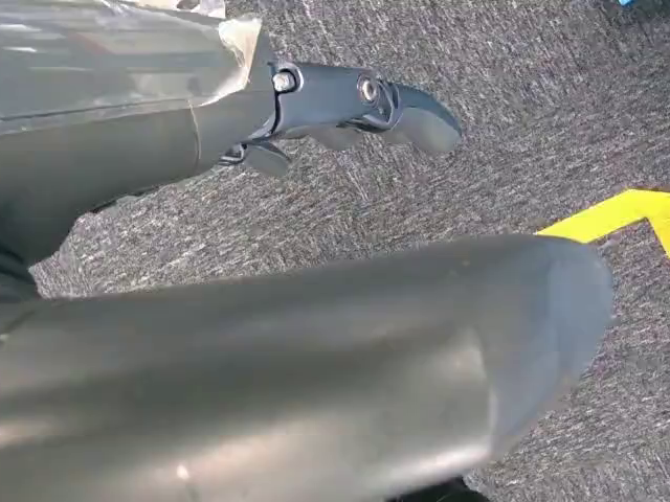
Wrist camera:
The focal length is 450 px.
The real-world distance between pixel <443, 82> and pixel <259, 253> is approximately 0.308 m.
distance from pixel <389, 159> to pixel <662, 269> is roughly 0.333 m
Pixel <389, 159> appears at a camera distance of 0.540 m.
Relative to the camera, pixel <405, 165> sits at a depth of 0.537 m.
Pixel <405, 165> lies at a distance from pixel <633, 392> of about 0.374 m.
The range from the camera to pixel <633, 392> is 0.498 m.
